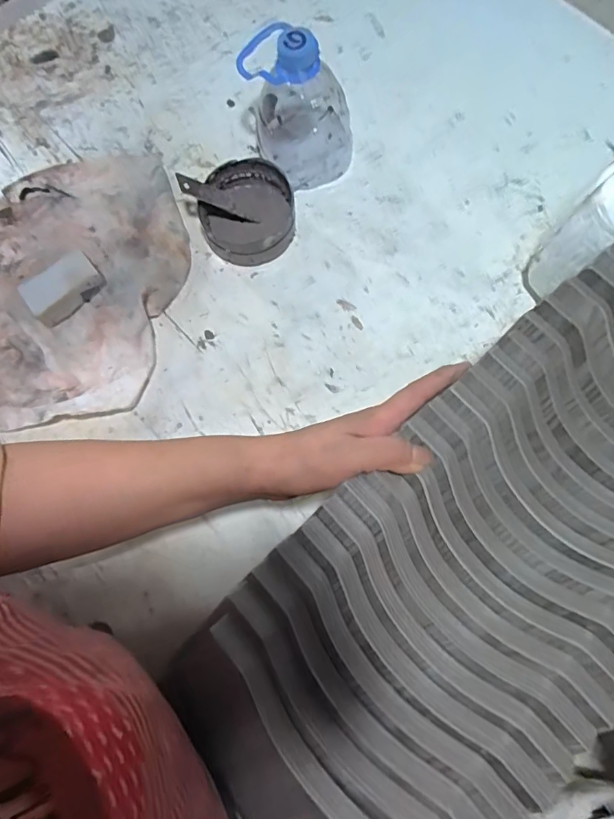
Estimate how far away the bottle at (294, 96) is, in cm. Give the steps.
Edge pixels: (274, 23), (320, 187)
True size ≈ 15.9 cm
Size in the image = √((320 − 274)² + (187 − 23)²) = 170 px
Focal length ≈ 500 px
Distance = focal length × true size / size in the image = 500 × 15.9 / 170 = 46.8 cm
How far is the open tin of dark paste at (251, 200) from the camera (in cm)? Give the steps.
Edge pixels: (246, 158), (246, 267)
True size ≈ 10.6 cm
Size in the image = 267 − 158 = 109 px
Distance = focal length × true size / size in the image = 500 × 10.6 / 109 = 48.6 cm
